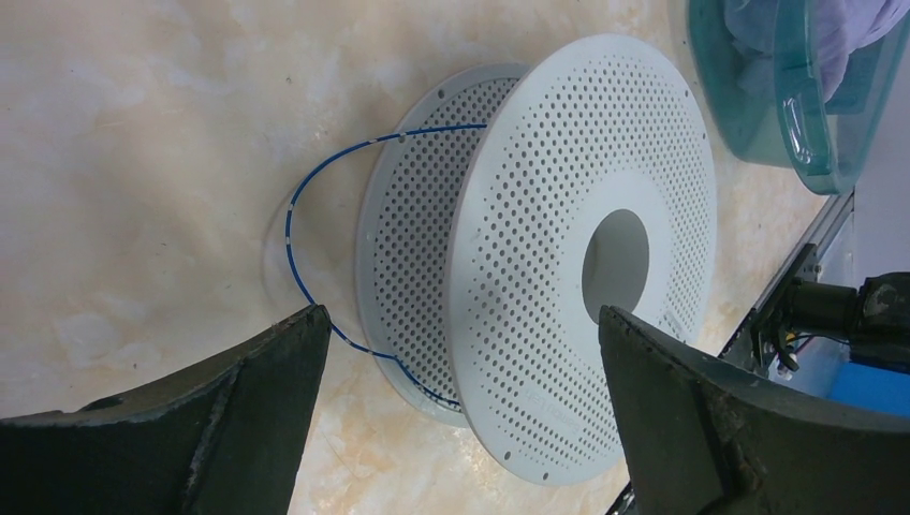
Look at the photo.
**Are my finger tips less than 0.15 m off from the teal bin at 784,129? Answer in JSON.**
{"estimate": false}

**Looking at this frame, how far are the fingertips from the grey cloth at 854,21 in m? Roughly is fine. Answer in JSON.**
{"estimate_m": 0.43}

